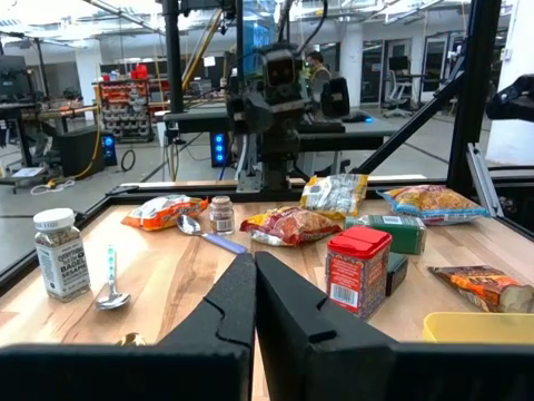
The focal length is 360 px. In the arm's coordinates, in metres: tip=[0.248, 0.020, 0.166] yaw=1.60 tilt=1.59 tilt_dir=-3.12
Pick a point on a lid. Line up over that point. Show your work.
Lid: pixel (53, 218)
Where the gripper would land: below the image
Offset right in the image ≈ -0.213 m
Offset up in the image ≈ 0.298 m
Image right, in the arm's axes = (cos(yaw), sin(yaw)) = (cos(1.60), sin(1.60)) = (-0.029, 1.000)
Image up, in the arm's axes = (-sin(yaw), cos(yaw)) = (-1.000, -0.029)
Move = offset right · image right + offset up · image up = -0.213 · (-0.029, 1.000) + 0.298 · (-1.000, -0.029) = (-0.292, -0.222) m
Goal = tip + move = (0.248, 0.020) + (-0.292, -0.222) = (-0.044, -0.202) m
Distance to move = √((-0.292)² + (-0.222)²) = 0.367 m
Lined up before the move (within 0.02 m)? 0.367 ≥ 0.02, so no
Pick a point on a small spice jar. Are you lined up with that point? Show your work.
Small spice jar: pixel (58, 240)
Where the gripper would land: below the image
Offset right in the image ≈ -0.211 m
Offset up in the image ≈ 0.293 m
Image right, in the arm's axes = (cos(yaw), sin(yaw)) = (cos(1.60), sin(1.60)) = (-0.029, 1.000)
Image up, in the arm's axes = (-sin(yaw), cos(yaw)) = (-1.000, -0.029)
Move = offset right · image right + offset up · image up = -0.211 · (-0.029, 1.000) + 0.293 · (-1.000, -0.029) = (-0.287, -0.219) m
Goal = tip + move = (0.248, 0.020) + (-0.287, -0.219) = (-0.039, -0.199) m
Distance to move = √((-0.287)² + (-0.219)²) = 0.361 m
Lined up (within 0.02 m)? 0.361 ≥ 0.02, so no
